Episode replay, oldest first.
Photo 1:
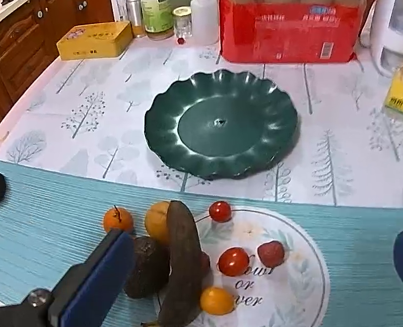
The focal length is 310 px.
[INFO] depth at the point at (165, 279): 12.6 inches.
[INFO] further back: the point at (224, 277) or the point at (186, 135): The point at (186, 135).
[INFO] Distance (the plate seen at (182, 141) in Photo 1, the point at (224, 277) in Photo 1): 8.8 inches.
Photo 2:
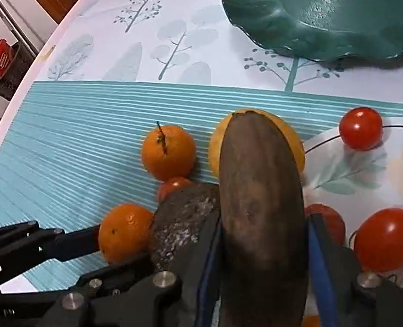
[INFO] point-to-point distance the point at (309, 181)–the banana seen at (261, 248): 4.0 inches.
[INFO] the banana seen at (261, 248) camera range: 3.9 inches.
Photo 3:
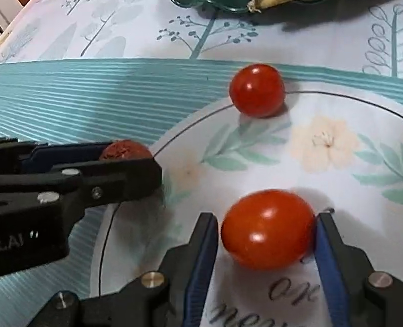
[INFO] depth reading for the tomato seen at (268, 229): 4.2 inches.
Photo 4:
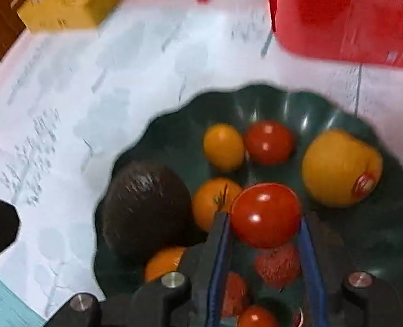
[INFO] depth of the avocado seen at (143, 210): 7.8 inches.
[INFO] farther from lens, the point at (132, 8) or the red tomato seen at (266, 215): The point at (132, 8).
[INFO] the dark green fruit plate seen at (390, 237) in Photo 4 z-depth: 7.2 inches.
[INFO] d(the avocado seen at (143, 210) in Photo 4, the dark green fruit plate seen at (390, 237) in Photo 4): 6.7 inches.
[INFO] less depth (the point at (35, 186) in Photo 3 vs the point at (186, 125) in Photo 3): The point at (35, 186) in Photo 3.
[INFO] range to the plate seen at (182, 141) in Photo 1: 19.0 inches.
